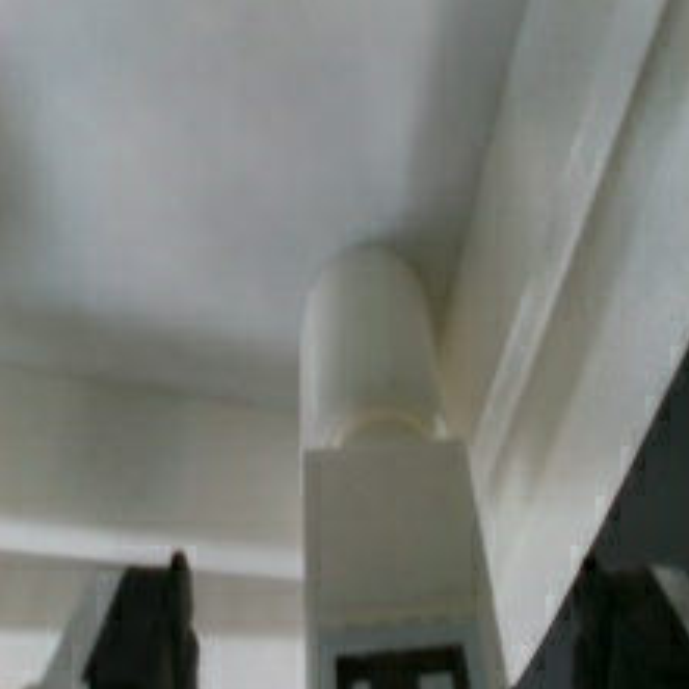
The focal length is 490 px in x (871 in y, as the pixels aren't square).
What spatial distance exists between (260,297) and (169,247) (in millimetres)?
22

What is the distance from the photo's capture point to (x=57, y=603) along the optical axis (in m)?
0.134

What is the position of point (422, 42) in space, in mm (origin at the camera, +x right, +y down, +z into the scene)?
(16, -34, 99)

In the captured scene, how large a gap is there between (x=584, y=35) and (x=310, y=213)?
59mm

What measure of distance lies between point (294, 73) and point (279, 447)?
5.9 cm

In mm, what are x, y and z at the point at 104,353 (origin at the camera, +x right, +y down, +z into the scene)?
(-62, 1, 128)

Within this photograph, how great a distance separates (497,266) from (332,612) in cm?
5.5

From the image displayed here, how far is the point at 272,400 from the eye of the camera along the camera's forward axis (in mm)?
139

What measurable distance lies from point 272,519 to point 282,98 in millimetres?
59

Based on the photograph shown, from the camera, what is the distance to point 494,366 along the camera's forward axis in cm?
10.7

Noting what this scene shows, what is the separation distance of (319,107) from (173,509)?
6.5 centimetres

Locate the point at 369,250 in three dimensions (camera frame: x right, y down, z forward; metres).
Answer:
(0.006, -0.013, 0.119)

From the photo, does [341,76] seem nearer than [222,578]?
Yes

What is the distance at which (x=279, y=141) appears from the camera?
0.350 feet

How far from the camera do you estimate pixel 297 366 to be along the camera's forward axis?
134 millimetres

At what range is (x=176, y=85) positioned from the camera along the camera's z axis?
3.95 inches

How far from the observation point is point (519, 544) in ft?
0.405

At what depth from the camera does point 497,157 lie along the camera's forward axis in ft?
0.354

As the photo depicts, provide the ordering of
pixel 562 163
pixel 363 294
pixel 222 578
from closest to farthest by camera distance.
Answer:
pixel 562 163 < pixel 363 294 < pixel 222 578

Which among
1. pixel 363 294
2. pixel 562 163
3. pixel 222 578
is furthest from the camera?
pixel 222 578

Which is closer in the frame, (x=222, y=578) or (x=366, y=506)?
(x=366, y=506)

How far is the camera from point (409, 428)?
0.101 m

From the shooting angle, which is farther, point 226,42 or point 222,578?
point 222,578
